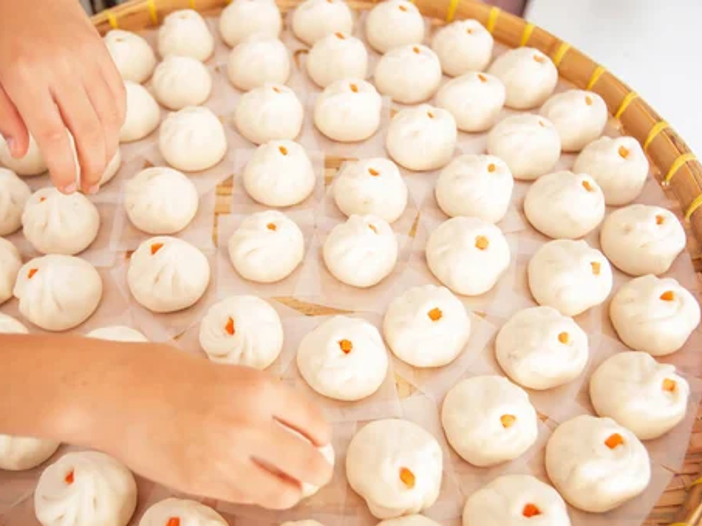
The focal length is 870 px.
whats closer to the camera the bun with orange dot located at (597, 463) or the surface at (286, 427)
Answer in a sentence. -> Between the bun with orange dot located at (597, 463) and the surface at (286, 427), the one that comes first in depth is the surface at (286, 427).
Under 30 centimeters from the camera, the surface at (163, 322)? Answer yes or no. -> No.
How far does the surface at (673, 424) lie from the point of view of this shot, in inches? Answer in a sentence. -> The surface at (673, 424) lies at roughly 20.5 inches from the camera.
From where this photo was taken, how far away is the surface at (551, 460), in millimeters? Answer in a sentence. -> The camera is separated from the surface at (551, 460) by 513 millimeters.
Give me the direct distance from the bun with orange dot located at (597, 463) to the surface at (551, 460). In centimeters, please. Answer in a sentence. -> The Euclidean distance from the bun with orange dot located at (597, 463) to the surface at (551, 460) measures 3.0 centimeters.
